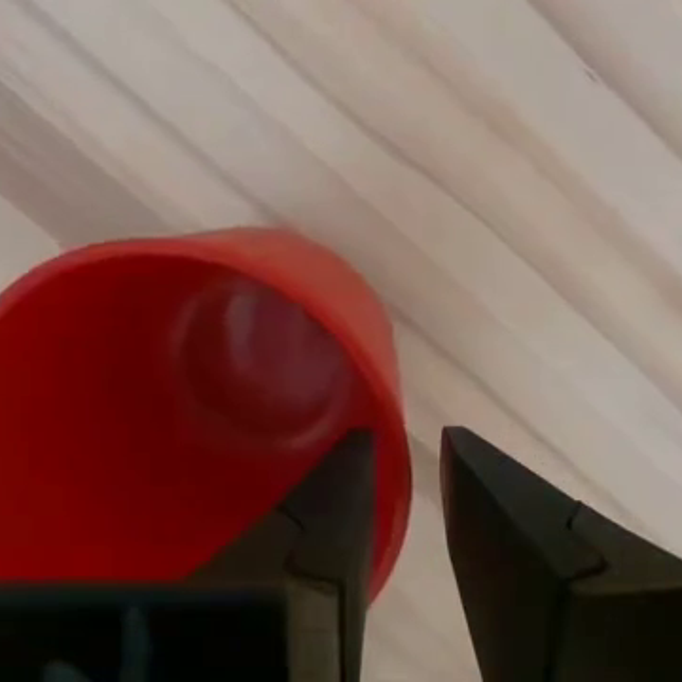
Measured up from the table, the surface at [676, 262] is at 0.0 in.
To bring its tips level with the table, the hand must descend 3.5 in.
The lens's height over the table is 7.5 in.
